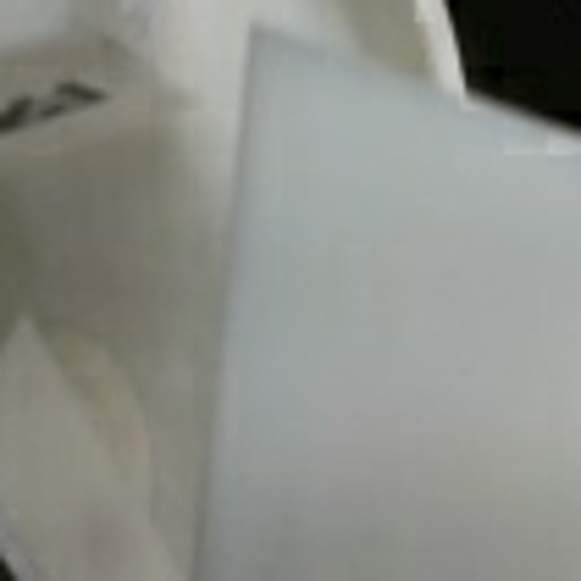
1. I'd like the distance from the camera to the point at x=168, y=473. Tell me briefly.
The depth is 16.4 centimetres.
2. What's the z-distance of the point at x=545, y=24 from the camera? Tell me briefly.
Somewhere near 15.5 centimetres.
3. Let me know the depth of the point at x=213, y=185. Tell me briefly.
15.7 centimetres or so.
